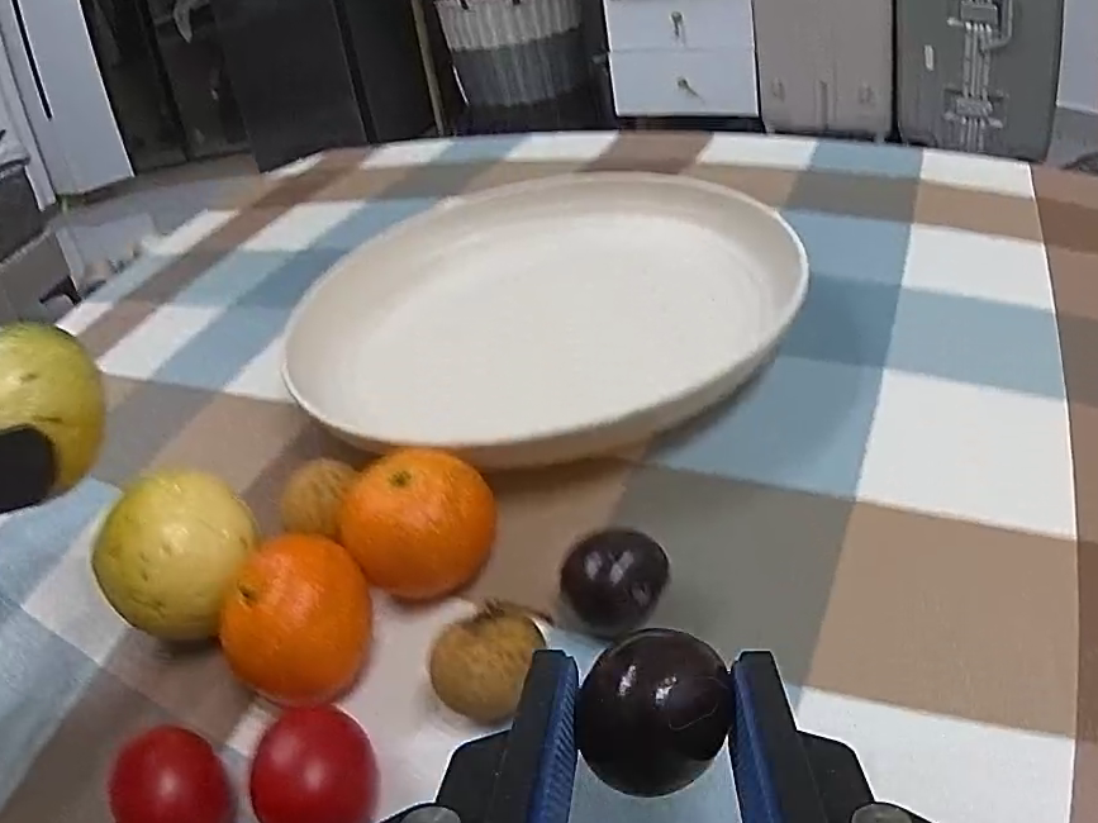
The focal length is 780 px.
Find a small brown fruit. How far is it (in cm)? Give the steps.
Location: (483, 652)
Edge pixels: (459, 712), (505, 604)
Apparent size = √((505 - 459)² + (712 - 604)²) = 117 px
Physical size ≈ 2.8 cm
Depth = focal length · physical size / apparent size = 780 · 2.8 / 117 = 18.7 cm
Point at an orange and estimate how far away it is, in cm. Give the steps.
Location: (419, 514)
Edge pixels: (377, 461), (465, 582)
Apparent size = √((465 - 377)² + (582 - 461)²) = 150 px
Physical size ≈ 4.1 cm
Depth = focal length · physical size / apparent size = 780 · 4.1 / 150 = 21.3 cm
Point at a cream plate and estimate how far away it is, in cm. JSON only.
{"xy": [574, 314], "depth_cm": 31.5}
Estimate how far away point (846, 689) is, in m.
0.18
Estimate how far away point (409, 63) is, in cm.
193.9
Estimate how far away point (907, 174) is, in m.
0.41
